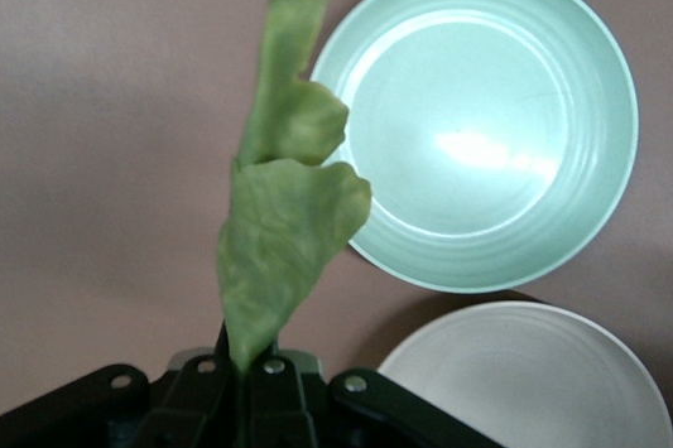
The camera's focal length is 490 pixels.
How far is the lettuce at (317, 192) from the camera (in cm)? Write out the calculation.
Actual size ≈ 3.8 cm
Edge pixels: (231, 176), (370, 203)
Apparent size = √((370 − 231)² + (203 − 176)²) = 142 px
Depth = focal length × actual size / apparent size = 490 × 3.8 / 142 = 13.1 cm
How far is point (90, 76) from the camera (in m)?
0.323
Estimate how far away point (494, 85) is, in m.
0.310
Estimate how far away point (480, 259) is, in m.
0.306
